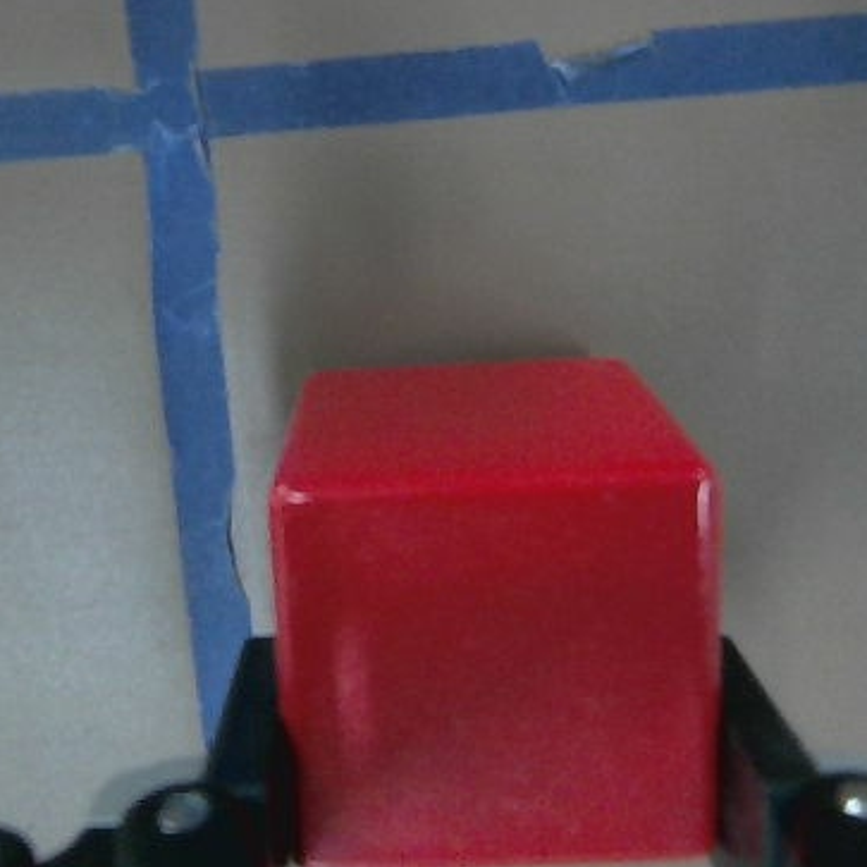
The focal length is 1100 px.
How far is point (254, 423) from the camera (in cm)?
17.1
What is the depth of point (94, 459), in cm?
17.2
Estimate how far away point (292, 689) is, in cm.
12.4
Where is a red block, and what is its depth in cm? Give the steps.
Pixel: (497, 529)
Edge pixels: (278, 620), (717, 605)
Size in pixels = sqrt((717 - 278)**2 + (620 - 605)**2) = 439 px
Physical size ~ 4.8 cm
Distance from the camera = focal length * physical size / size in pixels = 1100 * 4.8 / 439 = 12.0 cm
